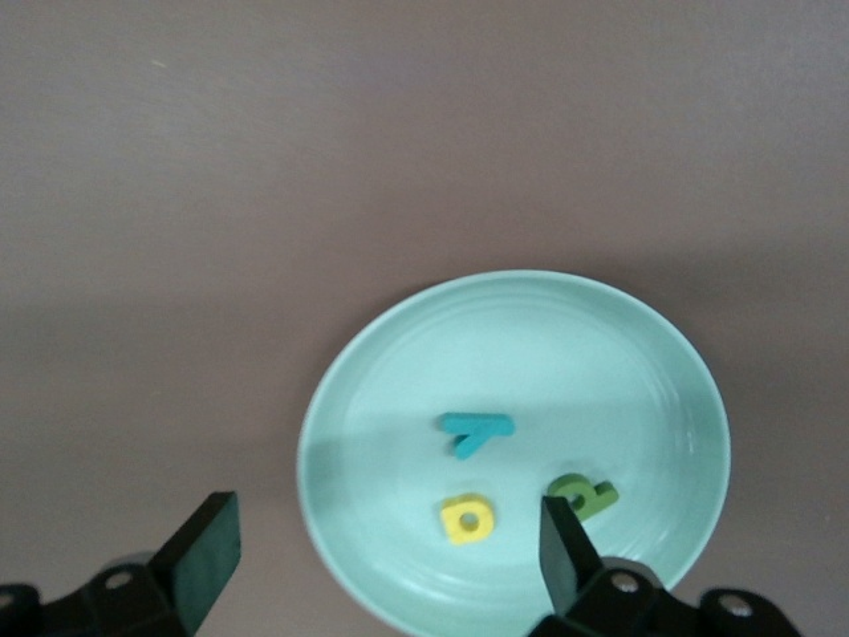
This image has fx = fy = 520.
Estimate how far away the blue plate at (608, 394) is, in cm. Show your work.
Physical span: about 19.6 cm
Opposite edges: (305, 518), (714, 382)
Span in pixels = sqrt((714 - 305)^2 + (518 - 382)^2) = 431 px
Distance from the camera = focal length * physical span / span in pixels = 520 * 19.6 / 431 = 23.6 cm
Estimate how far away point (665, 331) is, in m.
0.219
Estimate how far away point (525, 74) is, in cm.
21.8
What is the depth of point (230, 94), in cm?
22.2
